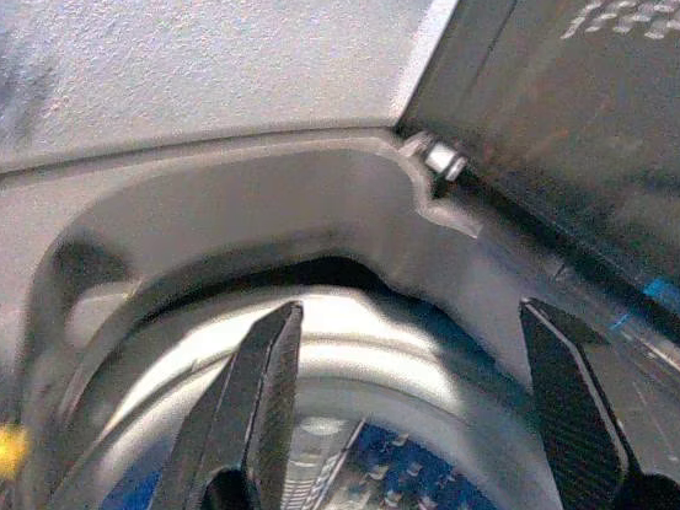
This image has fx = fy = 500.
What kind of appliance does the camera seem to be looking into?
A top-loading washing machine
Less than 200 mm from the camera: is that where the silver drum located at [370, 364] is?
No
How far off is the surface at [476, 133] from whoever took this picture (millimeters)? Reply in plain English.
Roughly 298 mm.
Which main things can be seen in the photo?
Metal drum, grey rim, raised lid, hinge, white wall, two gripper fingers
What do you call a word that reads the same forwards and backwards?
A palindrome
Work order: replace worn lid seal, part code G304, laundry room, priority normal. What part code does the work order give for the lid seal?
G304
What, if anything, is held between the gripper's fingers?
The gripper's fingers are open and are not holding anything.
